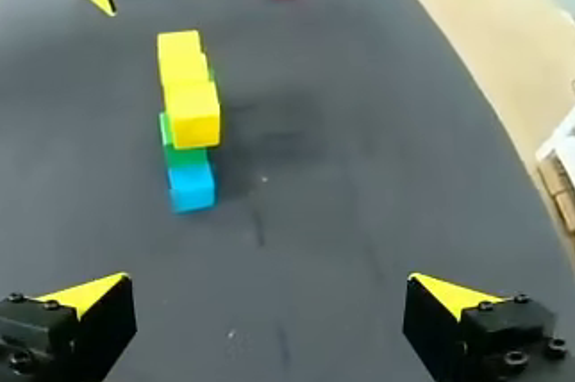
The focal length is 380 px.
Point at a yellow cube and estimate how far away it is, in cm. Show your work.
Position in the image: (190, 102)
Opposite edges: (189, 84), (196, 146)
Size in pixels = √((196 − 189)² + (146 − 84)²) = 62 px
Actual size ≈ 4.0 cm
Distance from the camera = focal length × actual size / size in pixels = 380 × 4.0 / 62 = 24.5 cm
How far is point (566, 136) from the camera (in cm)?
122.2
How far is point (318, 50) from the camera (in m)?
0.42
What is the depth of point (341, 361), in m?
0.23
